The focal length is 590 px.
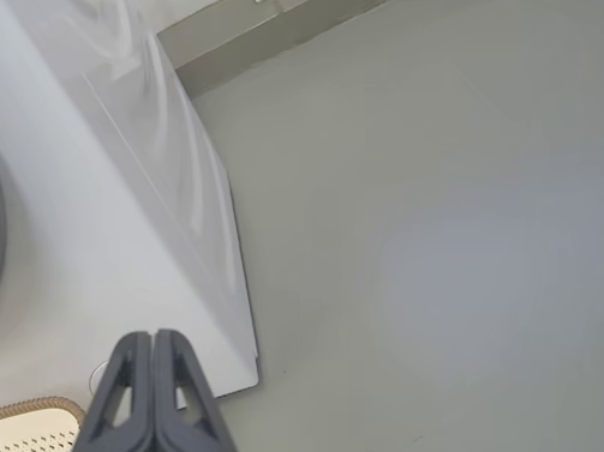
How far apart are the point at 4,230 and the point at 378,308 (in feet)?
1.261

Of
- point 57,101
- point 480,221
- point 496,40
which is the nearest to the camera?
point 57,101

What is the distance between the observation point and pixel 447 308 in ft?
2.012

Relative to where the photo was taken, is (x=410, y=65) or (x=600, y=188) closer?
(x=600, y=188)

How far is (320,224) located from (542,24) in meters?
0.425

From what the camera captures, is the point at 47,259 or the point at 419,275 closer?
the point at 47,259

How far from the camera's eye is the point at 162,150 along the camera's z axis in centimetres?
53.9

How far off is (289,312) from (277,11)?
662 millimetres

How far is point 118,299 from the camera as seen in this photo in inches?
18.90

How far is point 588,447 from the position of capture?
48.3 cm

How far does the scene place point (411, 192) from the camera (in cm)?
75.3

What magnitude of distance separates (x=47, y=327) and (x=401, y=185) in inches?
18.03

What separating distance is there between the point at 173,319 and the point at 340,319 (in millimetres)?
203

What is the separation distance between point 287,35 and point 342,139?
1.165ft

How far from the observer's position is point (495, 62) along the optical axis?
89.0cm

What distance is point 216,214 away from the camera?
26.77 inches

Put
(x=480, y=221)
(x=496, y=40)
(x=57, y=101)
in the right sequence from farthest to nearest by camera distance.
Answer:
1. (x=496, y=40)
2. (x=480, y=221)
3. (x=57, y=101)

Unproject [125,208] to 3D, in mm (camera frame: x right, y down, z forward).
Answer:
(-128, -15, 422)

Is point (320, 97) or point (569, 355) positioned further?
point (320, 97)

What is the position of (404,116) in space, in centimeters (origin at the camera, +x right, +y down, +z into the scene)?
(12.9, -14.8, 87.4)

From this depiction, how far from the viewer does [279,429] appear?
1.858 ft

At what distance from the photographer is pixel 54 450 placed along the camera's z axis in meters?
0.545

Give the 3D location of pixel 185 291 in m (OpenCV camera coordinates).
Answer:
(-0.095, 0.054, 0.486)
